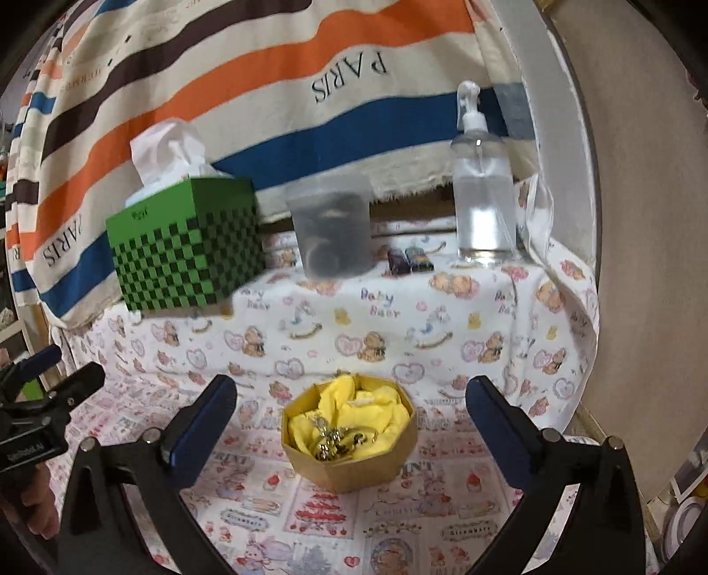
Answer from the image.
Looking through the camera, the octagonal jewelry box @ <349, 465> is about 17 cm away.
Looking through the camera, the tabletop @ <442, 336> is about 25 cm away.
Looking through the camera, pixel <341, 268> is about 27 cm away.
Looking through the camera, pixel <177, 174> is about 25 cm away.
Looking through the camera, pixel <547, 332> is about 24 cm away.
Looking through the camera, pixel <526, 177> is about 23 cm away.
